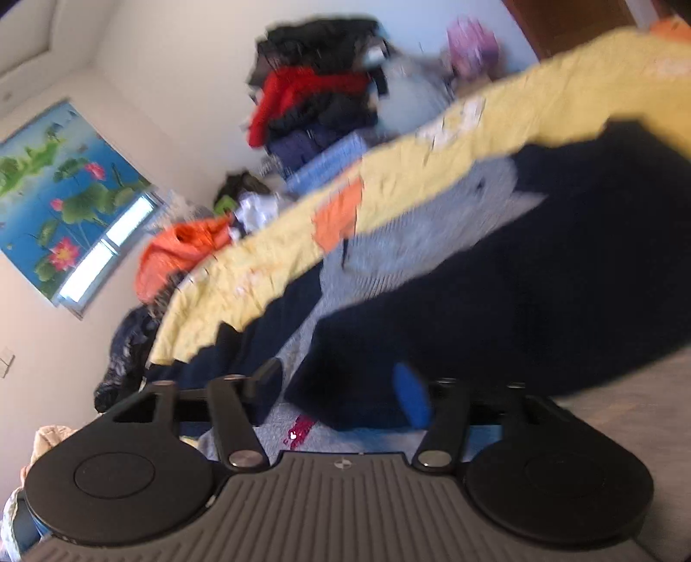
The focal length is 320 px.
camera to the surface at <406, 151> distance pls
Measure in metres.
0.37
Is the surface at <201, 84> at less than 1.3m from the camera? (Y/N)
N.
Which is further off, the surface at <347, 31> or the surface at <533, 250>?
surface at <347, 31>
